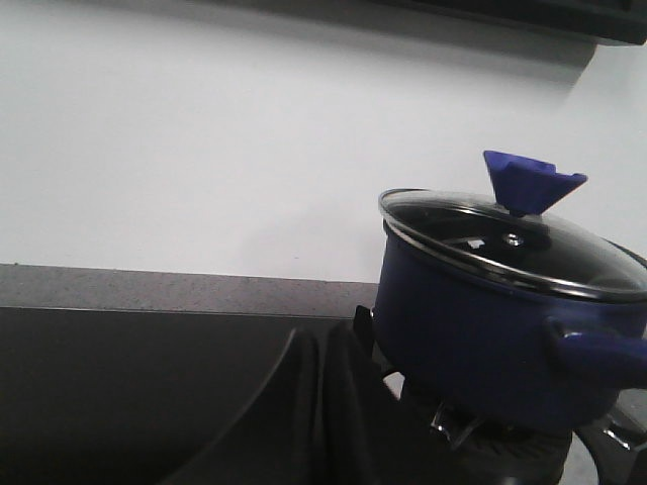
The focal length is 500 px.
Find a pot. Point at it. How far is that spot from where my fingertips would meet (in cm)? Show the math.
Where the fingertips would meet: pixel (322, 364), depth ≈ 11.6 cm
Pot: pixel (511, 312), depth ≈ 24.6 cm
Forward = object depth - fingertip depth = 24.6 - 11.6 = 13.0 cm
Right of the fingertips ≈ 9.2 cm
Down from the fingertips ≈ 1.1 cm
Straight-line distance = √(forward² + right² + down²) = √(13.0² + 9.2² + 1.1²) = 16.0 cm
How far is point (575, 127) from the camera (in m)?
0.579
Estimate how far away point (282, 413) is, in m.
0.077
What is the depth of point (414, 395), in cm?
31.5
